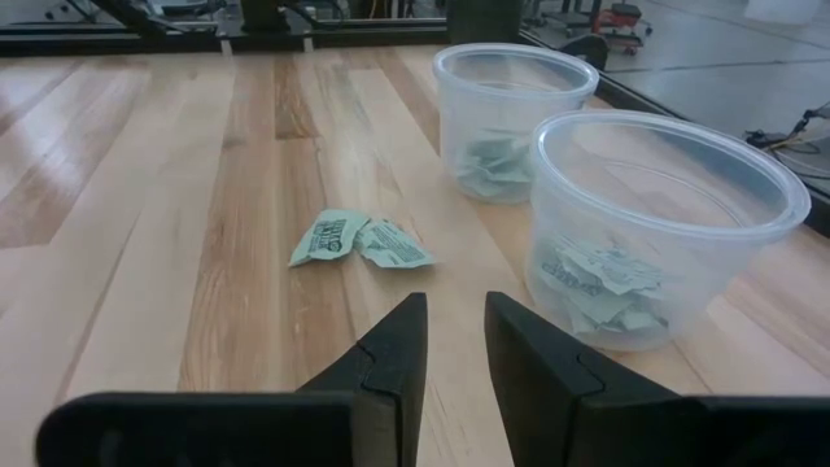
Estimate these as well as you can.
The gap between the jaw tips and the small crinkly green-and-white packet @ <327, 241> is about 16 centimetres.
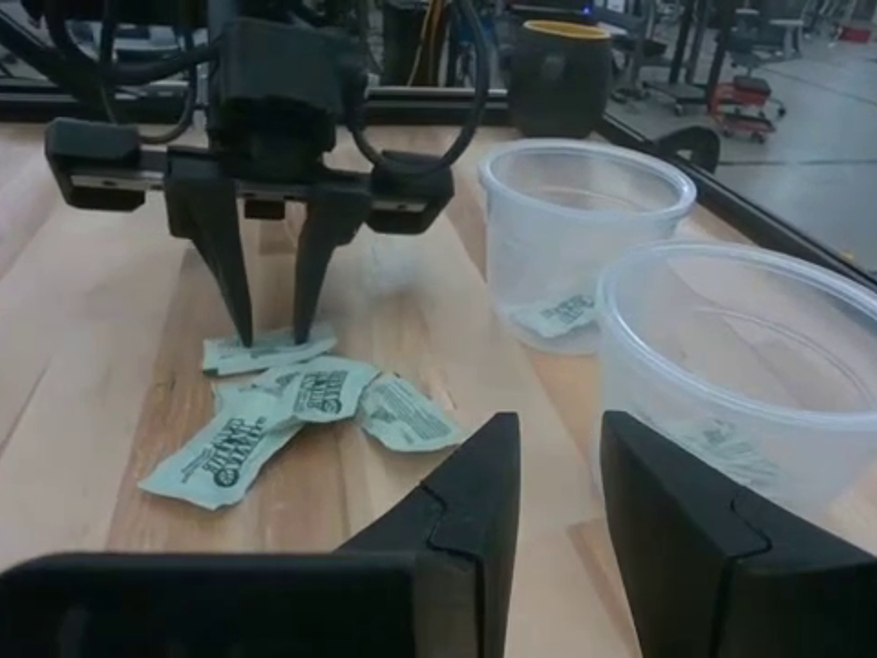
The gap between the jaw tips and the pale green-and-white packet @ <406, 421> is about 16 centimetres.
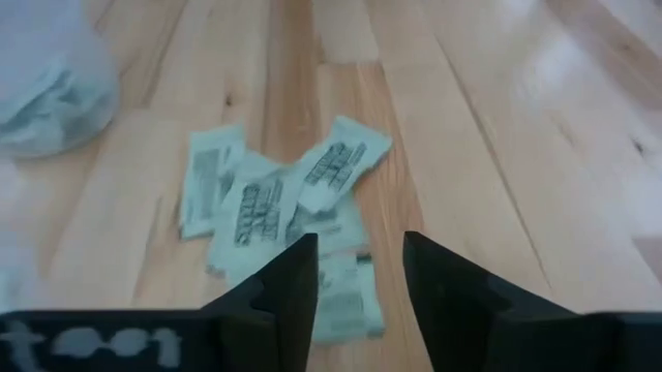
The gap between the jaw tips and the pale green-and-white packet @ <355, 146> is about 9 centimetres.
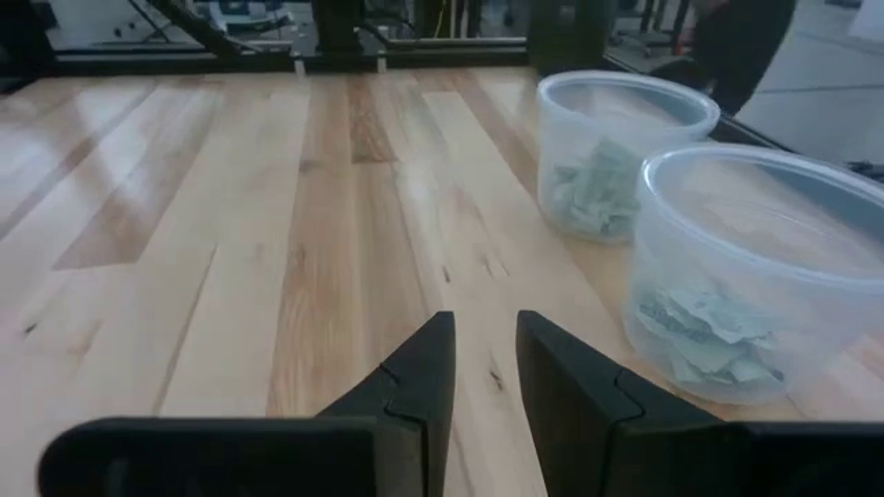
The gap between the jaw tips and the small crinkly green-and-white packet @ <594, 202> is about 20 centimetres.
